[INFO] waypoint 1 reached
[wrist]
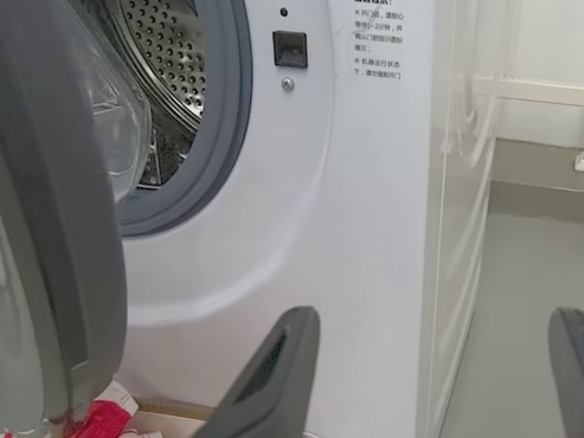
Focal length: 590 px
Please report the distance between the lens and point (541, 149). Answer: Maybe 1.148 meters.
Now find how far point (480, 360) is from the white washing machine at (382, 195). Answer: Roughly 0.455 meters in a straight line.
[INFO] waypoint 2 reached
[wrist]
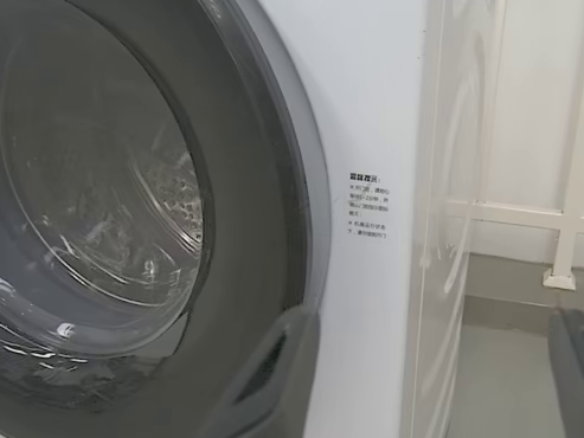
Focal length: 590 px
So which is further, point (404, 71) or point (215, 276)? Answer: The more distant is point (215, 276).
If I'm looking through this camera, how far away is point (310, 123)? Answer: Roughly 0.404 meters from the viewpoint.
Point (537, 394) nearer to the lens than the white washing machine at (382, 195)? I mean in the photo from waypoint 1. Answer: No.
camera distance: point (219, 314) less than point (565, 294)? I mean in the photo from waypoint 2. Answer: Yes.
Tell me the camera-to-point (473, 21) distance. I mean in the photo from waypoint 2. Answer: 0.526 meters.
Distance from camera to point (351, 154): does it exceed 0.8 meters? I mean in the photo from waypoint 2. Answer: No.
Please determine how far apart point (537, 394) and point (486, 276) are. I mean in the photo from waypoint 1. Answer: Around 0.262 meters.
